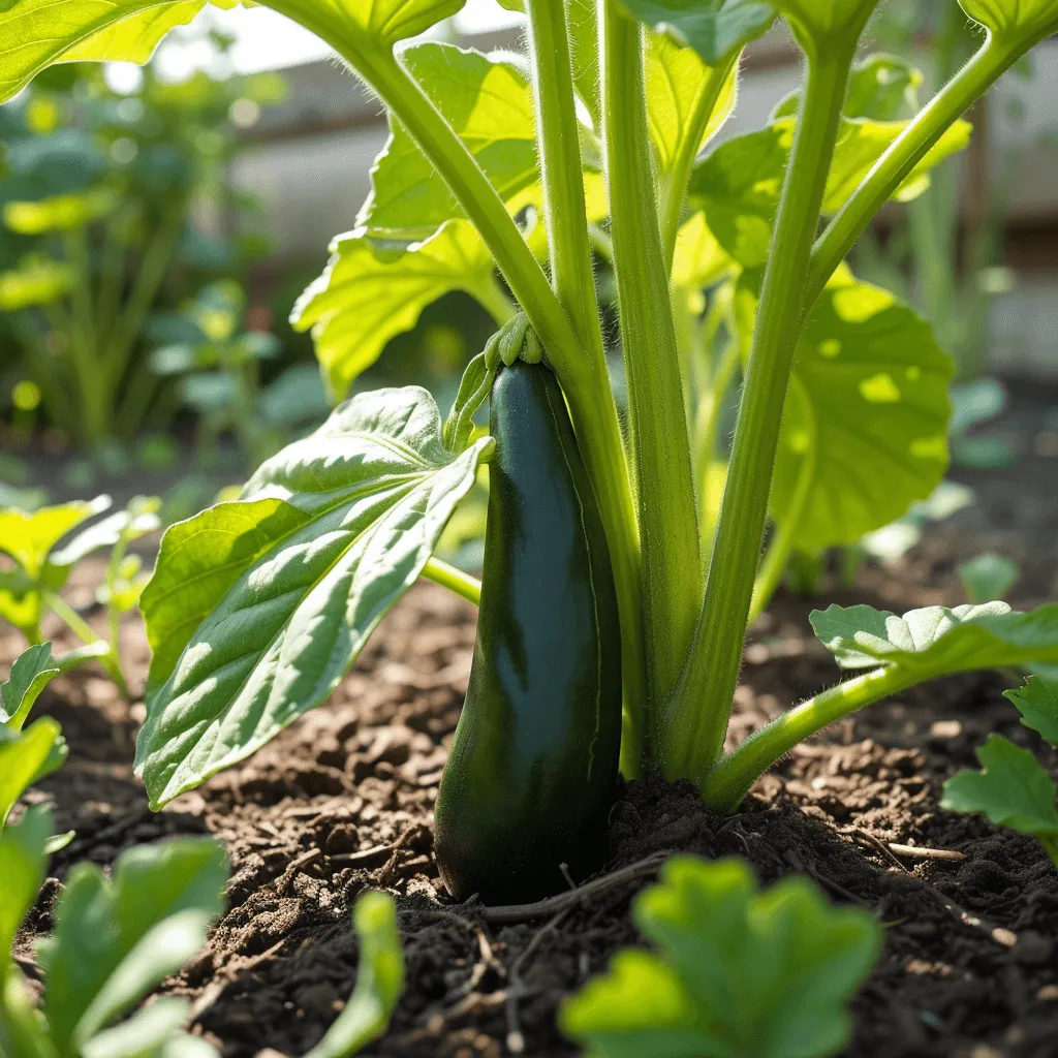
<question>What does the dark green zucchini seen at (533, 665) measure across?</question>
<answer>Roughly 0.053 m.</answer>
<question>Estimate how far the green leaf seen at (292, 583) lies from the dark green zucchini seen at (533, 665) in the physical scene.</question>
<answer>Roughly 0.094 m.</answer>
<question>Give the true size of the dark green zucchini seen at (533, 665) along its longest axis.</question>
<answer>Roughly 0.194 m.</answer>
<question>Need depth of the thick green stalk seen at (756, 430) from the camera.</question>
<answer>Roughly 0.636 m.</answer>
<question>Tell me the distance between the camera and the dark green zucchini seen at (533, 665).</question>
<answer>Roughly 0.630 m.</answer>
